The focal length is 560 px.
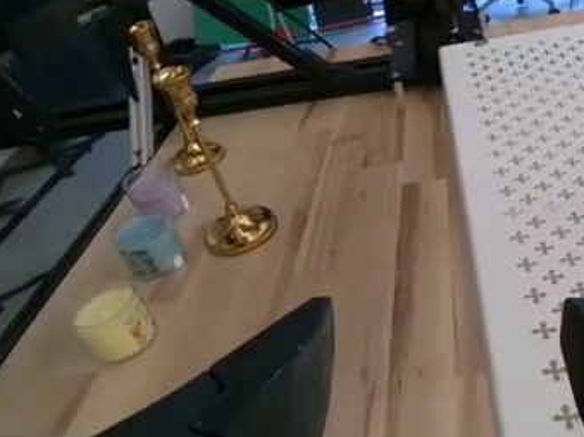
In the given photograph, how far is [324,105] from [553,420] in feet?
2.03

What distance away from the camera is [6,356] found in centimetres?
50.2

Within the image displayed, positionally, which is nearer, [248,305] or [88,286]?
[248,305]

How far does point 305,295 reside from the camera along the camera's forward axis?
0.45m

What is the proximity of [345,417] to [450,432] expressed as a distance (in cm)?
6.7

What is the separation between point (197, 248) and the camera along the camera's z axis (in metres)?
0.55

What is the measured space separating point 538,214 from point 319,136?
467 mm

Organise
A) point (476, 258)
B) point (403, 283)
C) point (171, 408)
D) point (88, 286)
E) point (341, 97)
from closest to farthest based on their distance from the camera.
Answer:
1. point (171, 408)
2. point (476, 258)
3. point (403, 283)
4. point (88, 286)
5. point (341, 97)

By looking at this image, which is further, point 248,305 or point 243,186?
point 243,186

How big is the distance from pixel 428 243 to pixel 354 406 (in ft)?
0.53

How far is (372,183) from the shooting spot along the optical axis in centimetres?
55.2

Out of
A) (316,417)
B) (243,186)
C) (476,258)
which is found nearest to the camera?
(316,417)

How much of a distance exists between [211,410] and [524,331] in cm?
13.5

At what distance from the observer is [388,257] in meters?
0.46

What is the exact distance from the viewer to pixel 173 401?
0.226 ft

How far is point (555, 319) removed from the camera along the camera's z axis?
170 mm

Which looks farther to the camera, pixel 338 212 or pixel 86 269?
pixel 86 269

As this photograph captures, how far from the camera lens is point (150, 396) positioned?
41.6cm

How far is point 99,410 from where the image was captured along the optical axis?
1.383 feet

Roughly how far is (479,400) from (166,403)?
301mm

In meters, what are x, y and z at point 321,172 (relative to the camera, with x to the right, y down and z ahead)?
(0.033, -0.048, 0.599)

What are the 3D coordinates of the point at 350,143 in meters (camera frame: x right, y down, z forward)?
(0.067, -0.084, 0.630)

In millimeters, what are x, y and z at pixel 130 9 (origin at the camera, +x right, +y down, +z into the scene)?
(-133, -177, 508)
